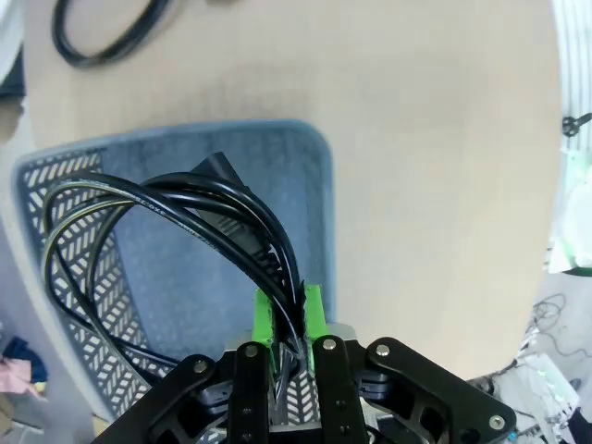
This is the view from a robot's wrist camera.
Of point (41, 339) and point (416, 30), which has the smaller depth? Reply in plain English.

Depth-wise, of point (41, 339) and point (416, 30), the nearer is point (416, 30).

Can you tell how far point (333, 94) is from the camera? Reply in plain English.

The picture puts point (333, 94) at a depth of 11.1 inches.

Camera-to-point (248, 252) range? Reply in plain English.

Point (248, 252) lies at roughly 5.1 inches from the camera.

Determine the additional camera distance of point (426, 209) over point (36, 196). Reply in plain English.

From the camera, point (426, 209) is more distant than point (36, 196) by 4.9 inches.

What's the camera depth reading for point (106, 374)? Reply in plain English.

In camera coordinates, point (106, 374) has a depth of 10.7 inches.

